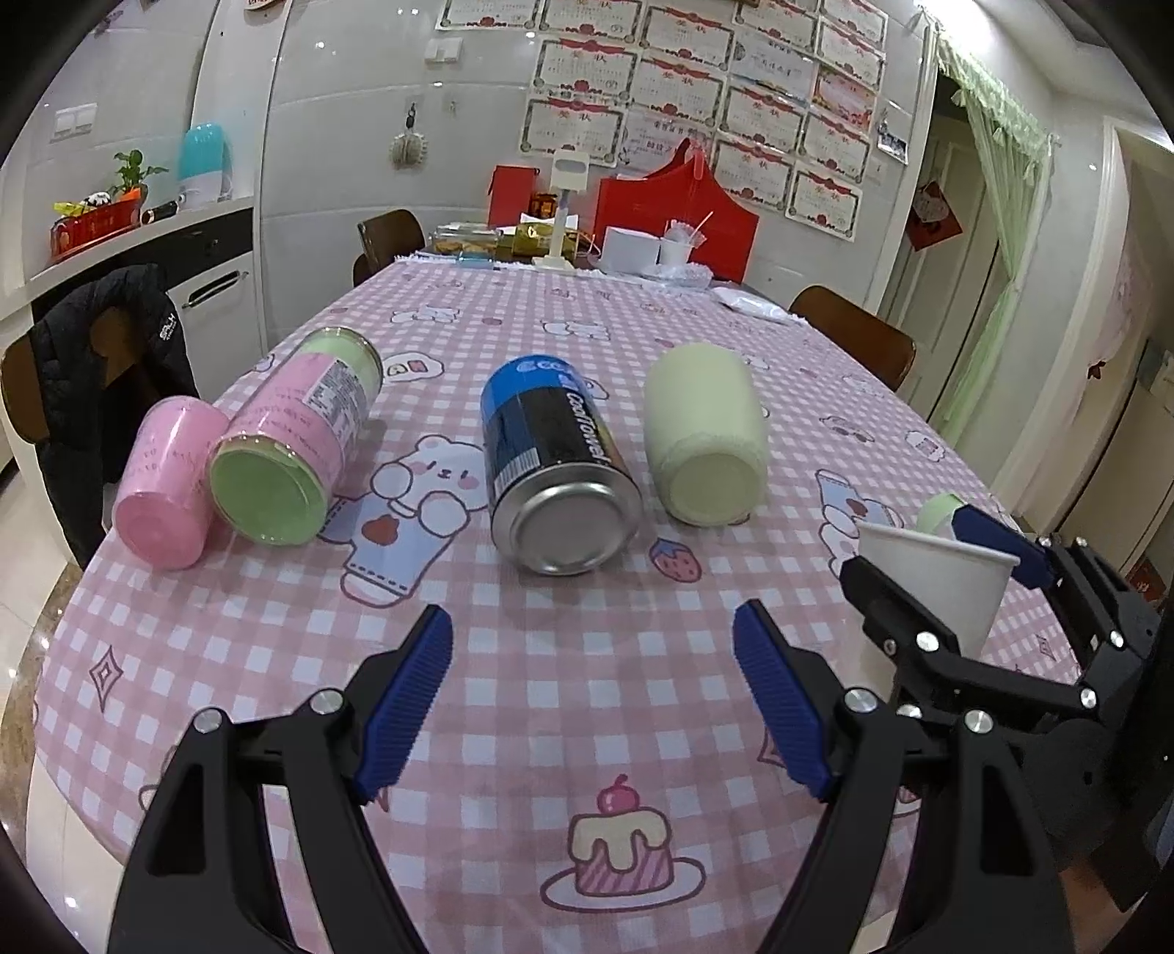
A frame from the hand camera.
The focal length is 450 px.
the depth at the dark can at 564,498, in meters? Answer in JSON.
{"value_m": 0.172}
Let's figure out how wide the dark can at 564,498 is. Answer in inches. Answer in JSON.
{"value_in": 2.2}
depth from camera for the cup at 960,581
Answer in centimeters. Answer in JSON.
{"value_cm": 10.1}
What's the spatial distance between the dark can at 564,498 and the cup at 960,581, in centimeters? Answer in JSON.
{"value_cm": 14.2}
